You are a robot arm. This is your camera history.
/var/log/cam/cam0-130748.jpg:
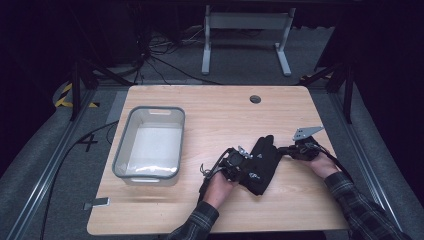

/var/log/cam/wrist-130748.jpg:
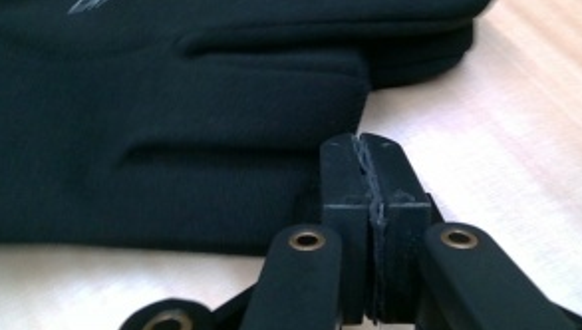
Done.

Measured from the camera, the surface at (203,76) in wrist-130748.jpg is 10.6 cm away.
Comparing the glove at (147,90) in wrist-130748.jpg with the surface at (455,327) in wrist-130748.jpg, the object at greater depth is the glove at (147,90) in wrist-130748.jpg.
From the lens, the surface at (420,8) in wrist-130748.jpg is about 10.4 cm away.
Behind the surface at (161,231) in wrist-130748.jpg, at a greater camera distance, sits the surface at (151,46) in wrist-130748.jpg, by 2.4 cm.
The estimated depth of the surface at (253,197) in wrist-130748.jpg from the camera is 9.5 cm.
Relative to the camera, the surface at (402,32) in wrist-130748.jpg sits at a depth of 10.6 cm.
